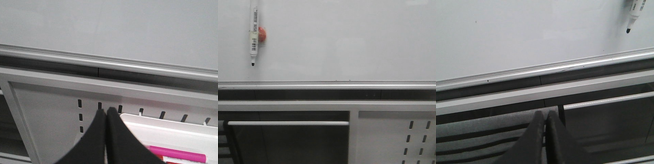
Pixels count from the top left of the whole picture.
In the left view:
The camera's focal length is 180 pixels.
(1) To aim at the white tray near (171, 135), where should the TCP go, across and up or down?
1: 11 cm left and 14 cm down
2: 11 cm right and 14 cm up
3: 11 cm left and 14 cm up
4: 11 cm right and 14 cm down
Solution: 4
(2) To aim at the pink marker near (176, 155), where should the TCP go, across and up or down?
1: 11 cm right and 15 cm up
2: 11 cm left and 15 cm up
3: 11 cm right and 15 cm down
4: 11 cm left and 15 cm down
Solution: 3
